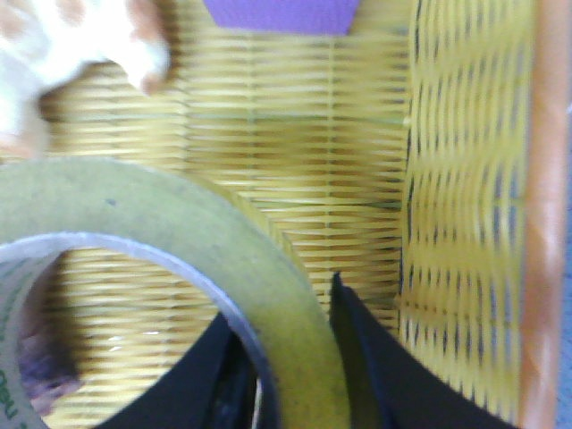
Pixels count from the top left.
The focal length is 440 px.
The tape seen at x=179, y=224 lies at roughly 0.085 meters from the camera.
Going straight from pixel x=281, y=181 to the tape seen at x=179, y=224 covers 0.134 meters.
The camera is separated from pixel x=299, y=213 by 0.217 meters.
